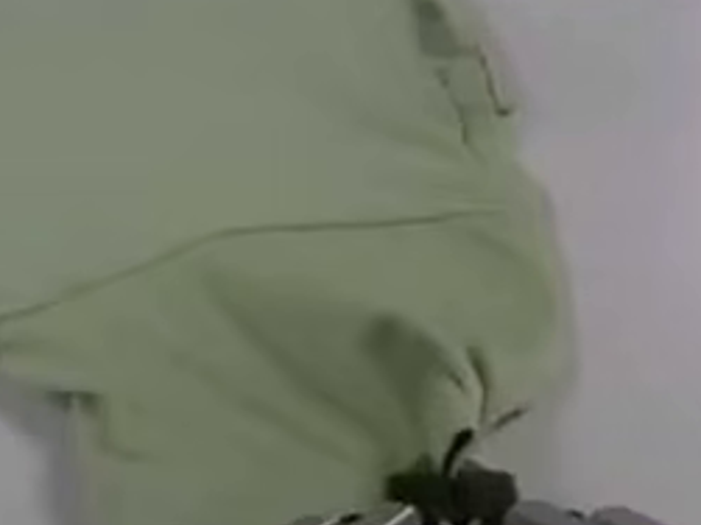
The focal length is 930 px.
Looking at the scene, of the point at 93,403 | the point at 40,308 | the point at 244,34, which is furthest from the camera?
the point at 244,34

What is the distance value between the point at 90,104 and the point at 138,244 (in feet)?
0.350

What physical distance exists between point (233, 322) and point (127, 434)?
0.157 ft

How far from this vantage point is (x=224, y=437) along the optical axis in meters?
0.235

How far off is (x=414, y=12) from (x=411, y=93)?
3.77 inches

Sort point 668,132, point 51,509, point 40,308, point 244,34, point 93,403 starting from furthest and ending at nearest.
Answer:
point 244,34
point 668,132
point 40,308
point 93,403
point 51,509

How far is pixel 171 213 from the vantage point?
1.048 feet

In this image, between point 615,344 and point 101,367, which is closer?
point 101,367

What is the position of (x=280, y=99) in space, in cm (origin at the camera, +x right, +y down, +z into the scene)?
(-2.9, -6.9, 39.9)

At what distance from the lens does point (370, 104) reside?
39.6 centimetres

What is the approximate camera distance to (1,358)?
25.2 cm

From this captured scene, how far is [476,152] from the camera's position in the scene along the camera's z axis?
36.8cm

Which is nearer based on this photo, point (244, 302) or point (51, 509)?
point (51, 509)

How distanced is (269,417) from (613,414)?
0.314ft

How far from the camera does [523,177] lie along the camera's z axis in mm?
356

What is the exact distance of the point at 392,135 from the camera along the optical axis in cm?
37.4

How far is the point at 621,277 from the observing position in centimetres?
31.0

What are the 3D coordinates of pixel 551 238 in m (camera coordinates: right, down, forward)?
(0.072, -0.008, 0.325)

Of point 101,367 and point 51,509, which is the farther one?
point 101,367

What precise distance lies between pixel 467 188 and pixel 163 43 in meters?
0.179

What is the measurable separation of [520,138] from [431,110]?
0.040 metres

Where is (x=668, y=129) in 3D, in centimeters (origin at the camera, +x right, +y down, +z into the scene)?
(14.3, -5.9, 40.5)

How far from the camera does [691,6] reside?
0.542 m
